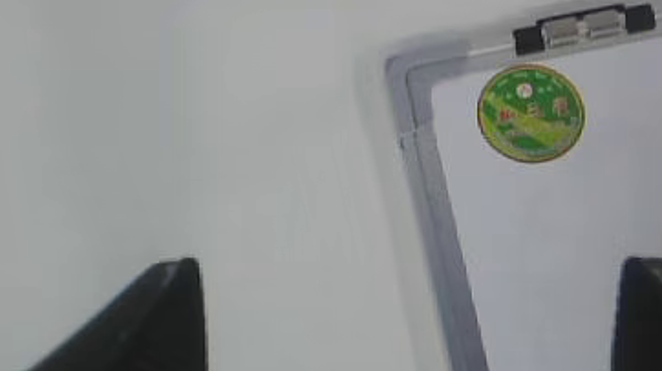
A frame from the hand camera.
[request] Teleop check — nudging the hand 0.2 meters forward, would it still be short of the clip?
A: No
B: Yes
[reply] B
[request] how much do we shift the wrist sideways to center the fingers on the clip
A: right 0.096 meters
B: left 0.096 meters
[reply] A
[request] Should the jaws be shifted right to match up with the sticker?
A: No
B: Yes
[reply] B
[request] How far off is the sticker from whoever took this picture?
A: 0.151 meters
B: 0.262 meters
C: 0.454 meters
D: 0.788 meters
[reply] C
